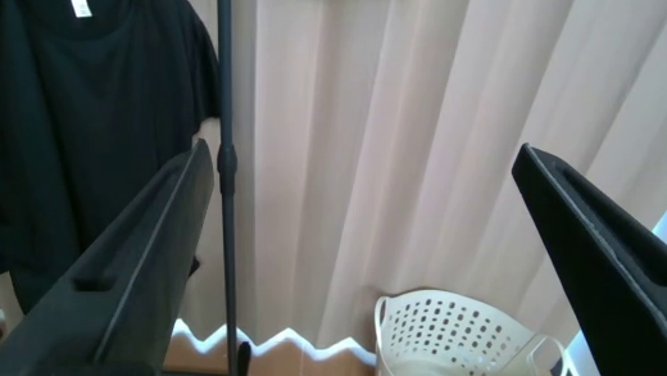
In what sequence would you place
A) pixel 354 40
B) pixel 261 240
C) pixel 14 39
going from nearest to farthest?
pixel 14 39 < pixel 354 40 < pixel 261 240

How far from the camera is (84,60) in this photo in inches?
25.82

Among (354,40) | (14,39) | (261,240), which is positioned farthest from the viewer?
(261,240)

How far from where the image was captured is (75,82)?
65.1 centimetres

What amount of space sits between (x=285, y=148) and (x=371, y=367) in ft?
2.63

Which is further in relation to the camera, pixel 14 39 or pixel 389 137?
pixel 389 137

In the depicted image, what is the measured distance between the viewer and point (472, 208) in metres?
1.00

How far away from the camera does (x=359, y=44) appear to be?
0.77 meters

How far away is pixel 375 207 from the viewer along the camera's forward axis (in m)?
1.00

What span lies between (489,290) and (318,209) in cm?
56.9

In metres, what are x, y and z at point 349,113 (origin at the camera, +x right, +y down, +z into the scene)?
(0.034, -0.155, 0.858)

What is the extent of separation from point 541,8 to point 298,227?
2.322 feet

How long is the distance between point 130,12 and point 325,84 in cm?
36.3

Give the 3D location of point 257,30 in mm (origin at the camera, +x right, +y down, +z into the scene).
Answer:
(-138, -288, 748)

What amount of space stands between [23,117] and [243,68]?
14.38 inches

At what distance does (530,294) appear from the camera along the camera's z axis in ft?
3.93

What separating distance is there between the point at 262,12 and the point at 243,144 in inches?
10.97

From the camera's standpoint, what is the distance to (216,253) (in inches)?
44.82

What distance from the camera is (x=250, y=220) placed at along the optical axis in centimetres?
101.7

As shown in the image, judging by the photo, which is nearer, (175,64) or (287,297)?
(175,64)

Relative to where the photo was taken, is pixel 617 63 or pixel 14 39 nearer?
pixel 14 39

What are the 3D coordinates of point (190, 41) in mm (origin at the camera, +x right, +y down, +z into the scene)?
(-240, -246, 688)

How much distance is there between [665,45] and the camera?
763 mm
